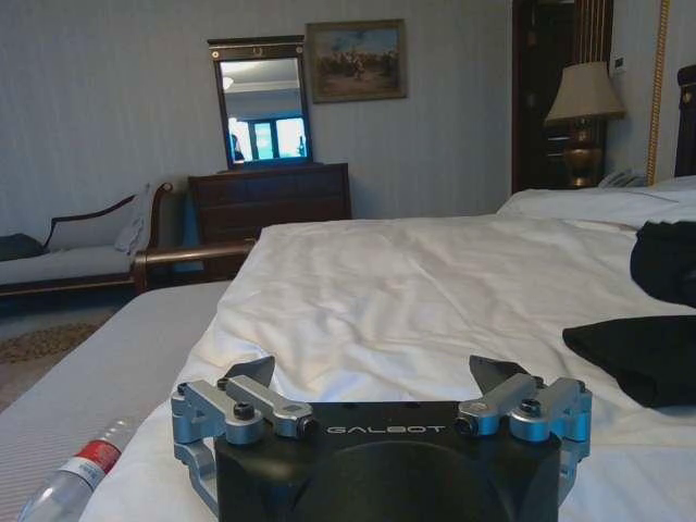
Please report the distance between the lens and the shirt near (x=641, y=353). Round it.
Close to 48 cm.

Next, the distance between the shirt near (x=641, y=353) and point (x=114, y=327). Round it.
About 130 cm apart.

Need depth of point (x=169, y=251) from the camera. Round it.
Depth: 175 cm.

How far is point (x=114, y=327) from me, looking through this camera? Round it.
Its depth is about 127 cm.

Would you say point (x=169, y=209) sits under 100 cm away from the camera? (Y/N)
N.

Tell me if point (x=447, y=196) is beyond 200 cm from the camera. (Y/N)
Y.

